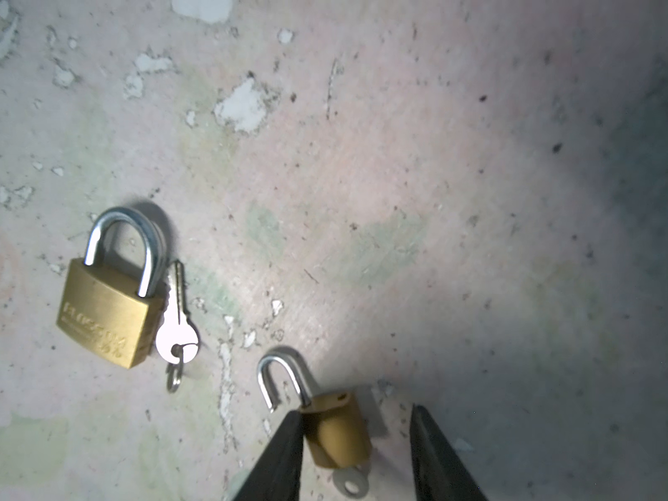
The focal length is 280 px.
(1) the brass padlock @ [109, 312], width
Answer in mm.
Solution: 35 millimetres.
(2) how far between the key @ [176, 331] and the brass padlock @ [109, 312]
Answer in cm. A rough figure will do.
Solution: 2 centimetres.
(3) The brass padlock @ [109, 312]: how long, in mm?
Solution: 53 millimetres.
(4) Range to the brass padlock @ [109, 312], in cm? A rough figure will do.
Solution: 10 centimetres.
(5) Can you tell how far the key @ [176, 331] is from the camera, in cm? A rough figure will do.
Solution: 11 centimetres.
